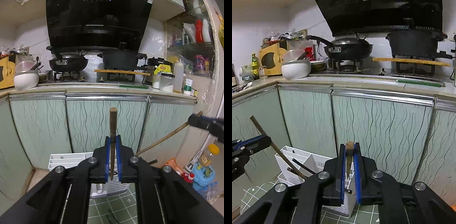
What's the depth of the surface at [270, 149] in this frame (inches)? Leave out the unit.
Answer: 34.6
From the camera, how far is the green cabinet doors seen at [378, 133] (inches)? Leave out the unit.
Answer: 23.3
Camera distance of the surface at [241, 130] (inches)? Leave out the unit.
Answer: 26.4
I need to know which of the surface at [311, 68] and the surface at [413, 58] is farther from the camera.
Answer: surface at [311, 68]
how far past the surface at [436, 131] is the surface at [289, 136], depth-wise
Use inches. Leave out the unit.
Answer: 22.8
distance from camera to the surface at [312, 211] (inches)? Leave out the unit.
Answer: 2.0
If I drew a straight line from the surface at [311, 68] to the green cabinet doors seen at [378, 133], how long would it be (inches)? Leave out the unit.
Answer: 23.6
